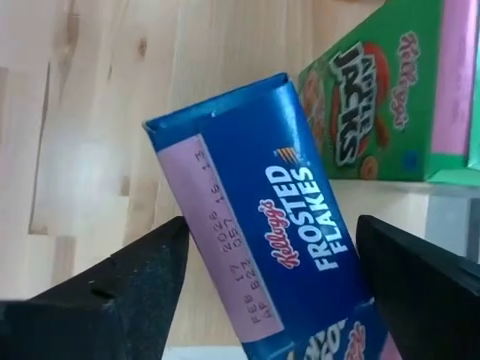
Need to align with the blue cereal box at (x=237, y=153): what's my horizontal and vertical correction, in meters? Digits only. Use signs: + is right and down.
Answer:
(-0.014, -0.033)
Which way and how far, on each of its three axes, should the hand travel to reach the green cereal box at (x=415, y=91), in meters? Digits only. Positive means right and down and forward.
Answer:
(+0.046, -0.044, +0.018)
